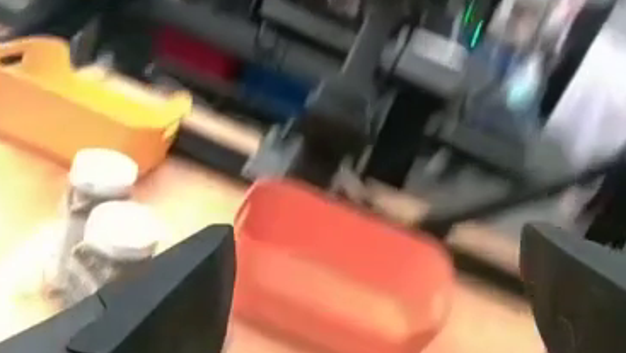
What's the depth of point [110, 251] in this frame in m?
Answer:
0.351
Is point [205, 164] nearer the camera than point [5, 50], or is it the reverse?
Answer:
point [5, 50]
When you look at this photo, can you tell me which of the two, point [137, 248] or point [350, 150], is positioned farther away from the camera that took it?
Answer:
point [350, 150]
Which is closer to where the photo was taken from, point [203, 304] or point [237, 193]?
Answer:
point [203, 304]
